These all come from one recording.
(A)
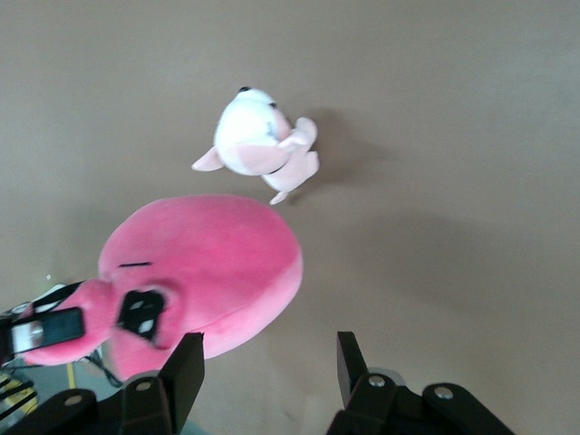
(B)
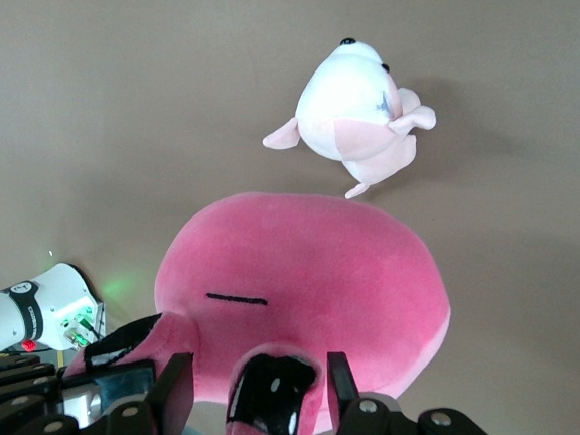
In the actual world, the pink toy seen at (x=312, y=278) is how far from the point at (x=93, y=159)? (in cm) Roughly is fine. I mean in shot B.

73 centimetres

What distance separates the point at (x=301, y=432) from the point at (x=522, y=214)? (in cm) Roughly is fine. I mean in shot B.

42 centimetres

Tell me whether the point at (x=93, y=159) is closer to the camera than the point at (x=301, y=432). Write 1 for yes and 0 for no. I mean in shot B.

0

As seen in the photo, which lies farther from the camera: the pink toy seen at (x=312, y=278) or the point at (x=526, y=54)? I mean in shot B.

The point at (x=526, y=54)

